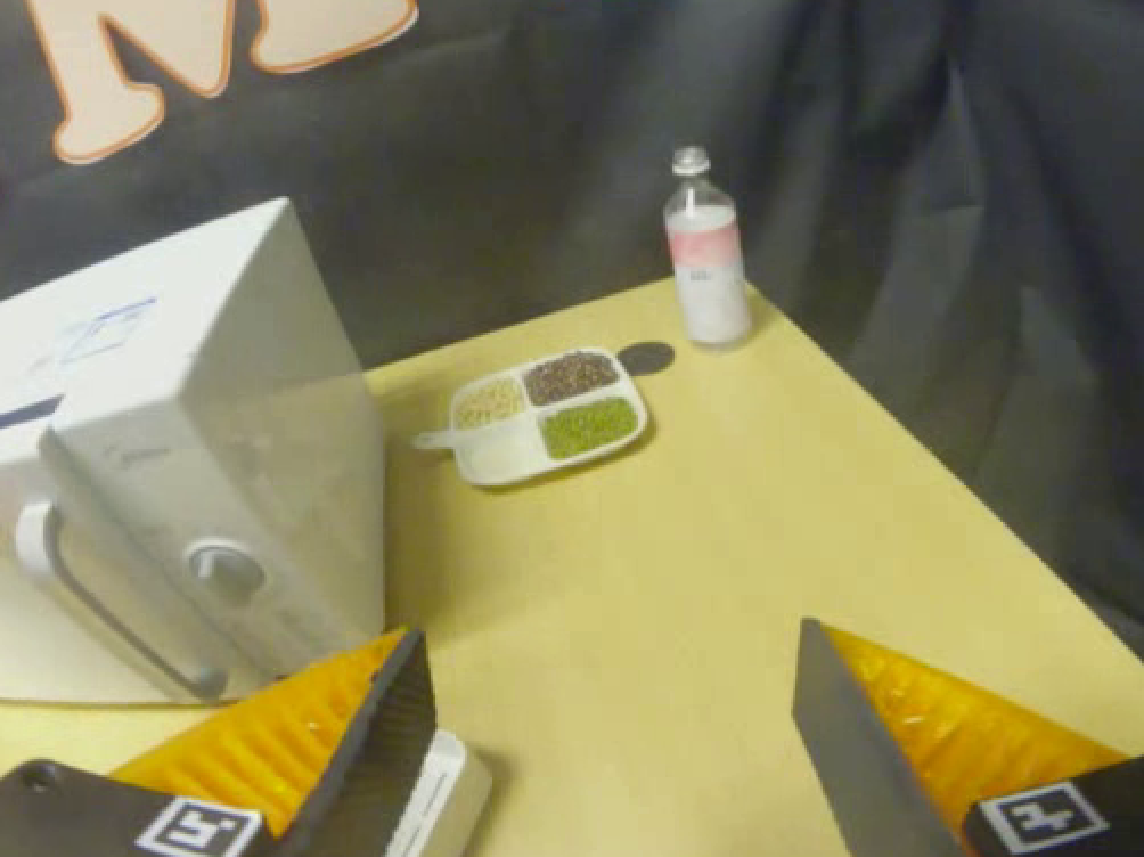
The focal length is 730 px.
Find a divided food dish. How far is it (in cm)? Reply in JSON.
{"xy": [538, 411], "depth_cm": 61.1}
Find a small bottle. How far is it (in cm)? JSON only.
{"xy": [707, 256], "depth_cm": 60.3}
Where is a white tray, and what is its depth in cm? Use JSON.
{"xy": [425, 844], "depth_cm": 24.6}
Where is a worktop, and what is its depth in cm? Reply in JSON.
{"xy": [693, 643], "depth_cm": 38.1}
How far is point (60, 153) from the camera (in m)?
0.533
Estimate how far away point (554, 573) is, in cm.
45.5
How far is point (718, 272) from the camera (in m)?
0.612
